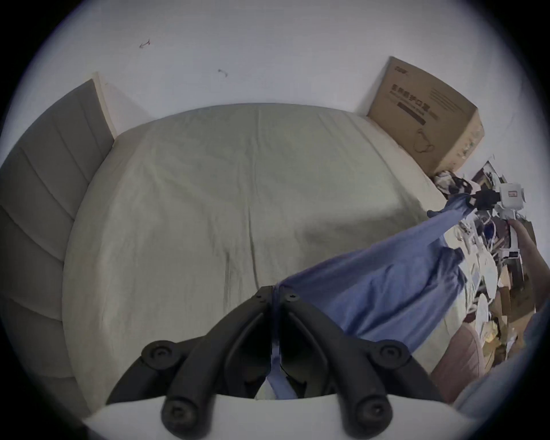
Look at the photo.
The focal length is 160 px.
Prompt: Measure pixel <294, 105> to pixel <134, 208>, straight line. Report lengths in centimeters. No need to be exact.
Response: ~81 centimetres

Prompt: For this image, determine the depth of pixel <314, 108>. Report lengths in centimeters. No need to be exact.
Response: ~70 centimetres

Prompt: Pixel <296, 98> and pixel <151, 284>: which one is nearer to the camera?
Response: pixel <151, 284>

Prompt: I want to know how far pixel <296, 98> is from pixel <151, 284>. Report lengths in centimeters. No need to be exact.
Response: ~95 centimetres

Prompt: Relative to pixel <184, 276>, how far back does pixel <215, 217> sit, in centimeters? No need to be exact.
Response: ~7 centimetres

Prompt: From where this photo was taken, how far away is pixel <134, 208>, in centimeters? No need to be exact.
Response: ~29 centimetres

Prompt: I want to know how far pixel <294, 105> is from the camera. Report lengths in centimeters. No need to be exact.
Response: ~69 centimetres

